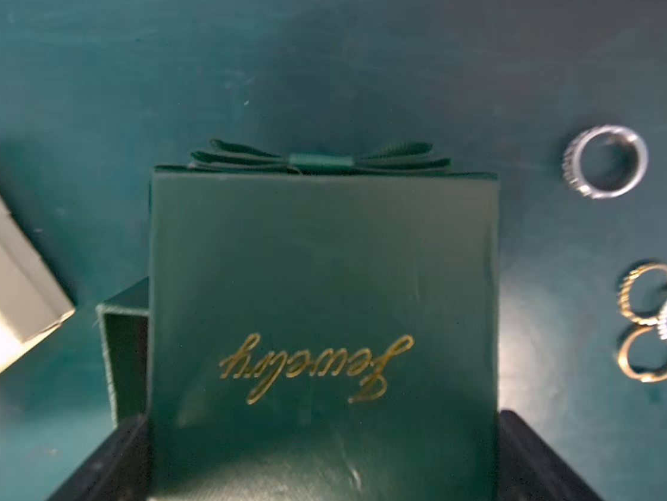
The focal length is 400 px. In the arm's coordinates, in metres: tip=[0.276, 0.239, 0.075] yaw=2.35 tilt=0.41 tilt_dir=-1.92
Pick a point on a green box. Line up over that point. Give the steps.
Green box: at (320, 450)
Spot straight below the gripper: (311, 451)
Error right in the picture ≈ 0.003 m
Error up in the picture ≈ 0.006 m
Picture right, in the arm's axes = (cos(yaw), sin(yaw)) = (cos(2.35), sin(2.35)) = (-0.703, 0.711)
Picture up, in the arm's axes = (-sin(yaw), cos(yaw)) = (-0.711, -0.703)
Move = error right * picture right + error up * picture up = 0.003 * (-0.703, 0.711) + 0.006 * (-0.711, -0.703) = (-0.006, -0.002) m
Goal = tip + move = (0.276, 0.239) + (-0.006, -0.002) = (0.270, 0.237) m
Length of the move = sqrt((-0.006)^2 + (-0.002)^2) = 0.006 m
Lined up to begin with (within 0.02 m)? 0.006 < 0.02, so yes
